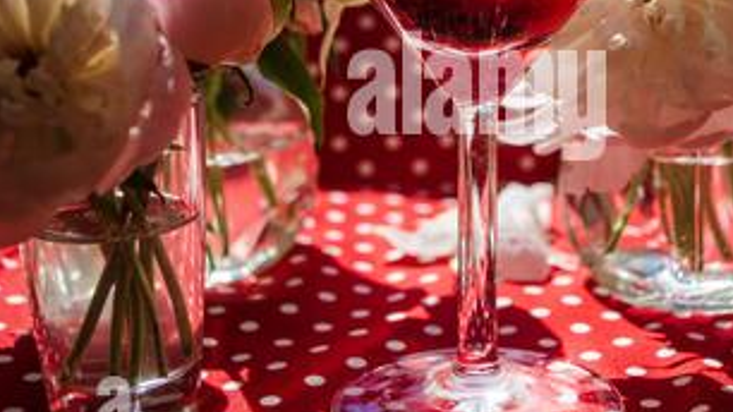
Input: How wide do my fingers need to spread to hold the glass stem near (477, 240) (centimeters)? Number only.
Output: 1.0
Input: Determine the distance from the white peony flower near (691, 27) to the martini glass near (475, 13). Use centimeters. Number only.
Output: 5.9
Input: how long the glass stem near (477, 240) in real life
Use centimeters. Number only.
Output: 7.2
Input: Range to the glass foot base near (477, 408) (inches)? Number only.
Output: 23.1
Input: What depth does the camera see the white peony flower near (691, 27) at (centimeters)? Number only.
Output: 57.7
